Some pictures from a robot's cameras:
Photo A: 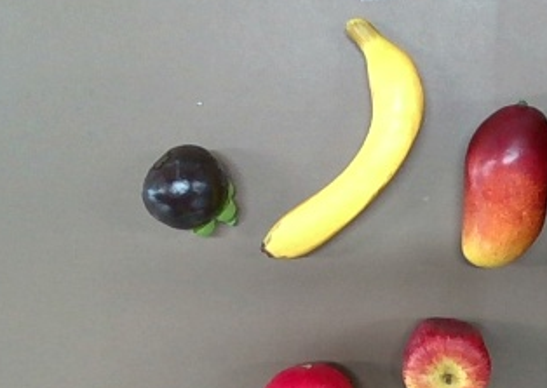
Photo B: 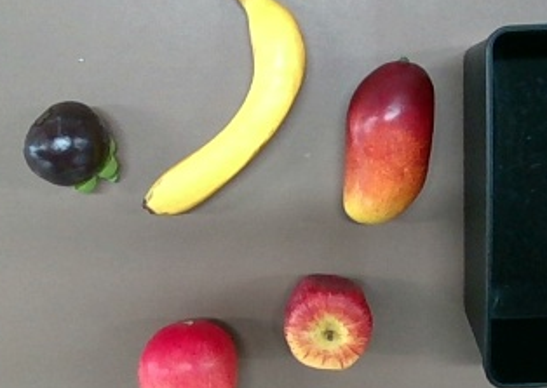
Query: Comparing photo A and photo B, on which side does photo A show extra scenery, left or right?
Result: Left
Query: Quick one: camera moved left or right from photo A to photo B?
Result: Right
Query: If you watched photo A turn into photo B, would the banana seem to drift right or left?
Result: Left
